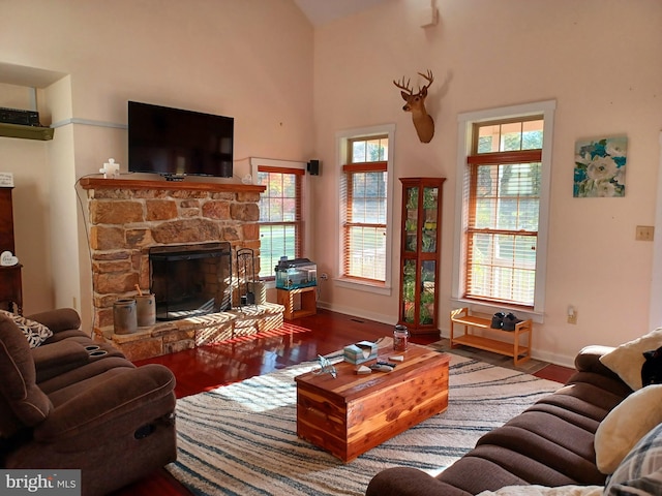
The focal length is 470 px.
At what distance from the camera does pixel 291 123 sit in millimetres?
6004

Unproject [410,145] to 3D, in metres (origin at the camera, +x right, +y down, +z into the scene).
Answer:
(0.89, -1.15, 5.27)

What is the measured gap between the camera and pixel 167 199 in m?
4.65

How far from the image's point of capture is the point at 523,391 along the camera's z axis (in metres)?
3.60

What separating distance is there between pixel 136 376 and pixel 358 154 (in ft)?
14.0

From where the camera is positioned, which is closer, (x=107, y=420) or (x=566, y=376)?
(x=107, y=420)

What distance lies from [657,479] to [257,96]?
5387 millimetres

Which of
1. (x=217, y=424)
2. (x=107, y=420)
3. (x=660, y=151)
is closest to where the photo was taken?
(x=107, y=420)

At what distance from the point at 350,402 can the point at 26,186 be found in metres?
4.09

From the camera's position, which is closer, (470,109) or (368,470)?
(368,470)

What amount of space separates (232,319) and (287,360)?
0.92 metres

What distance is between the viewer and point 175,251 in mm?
4719

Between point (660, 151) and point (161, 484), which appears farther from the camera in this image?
point (660, 151)

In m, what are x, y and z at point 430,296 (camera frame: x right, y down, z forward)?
(1.08, 0.52, 5.11)

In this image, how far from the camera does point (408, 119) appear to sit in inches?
206

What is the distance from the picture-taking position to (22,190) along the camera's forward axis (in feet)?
15.3

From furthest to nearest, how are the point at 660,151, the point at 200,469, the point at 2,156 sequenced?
the point at 2,156 > the point at 660,151 > the point at 200,469

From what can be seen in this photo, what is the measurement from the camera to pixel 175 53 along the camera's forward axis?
486cm

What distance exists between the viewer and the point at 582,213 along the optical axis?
160 inches

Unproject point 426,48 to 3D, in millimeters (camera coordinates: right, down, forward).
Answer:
(1022, -2138, 5027)

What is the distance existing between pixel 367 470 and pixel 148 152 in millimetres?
3503

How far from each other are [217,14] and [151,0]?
75cm

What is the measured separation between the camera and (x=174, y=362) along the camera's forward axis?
4.24 metres
